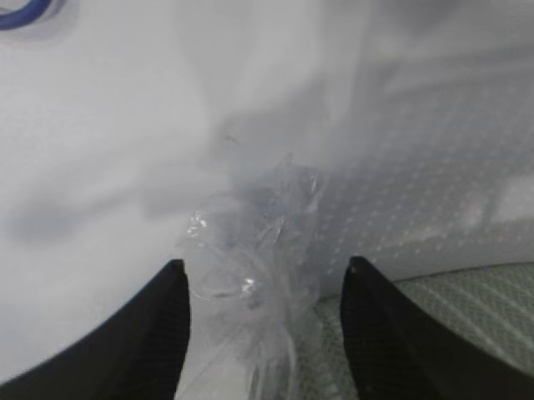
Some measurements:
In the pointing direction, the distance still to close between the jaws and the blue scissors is 3.4cm.
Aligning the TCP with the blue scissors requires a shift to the left.
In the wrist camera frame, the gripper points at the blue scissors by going up.
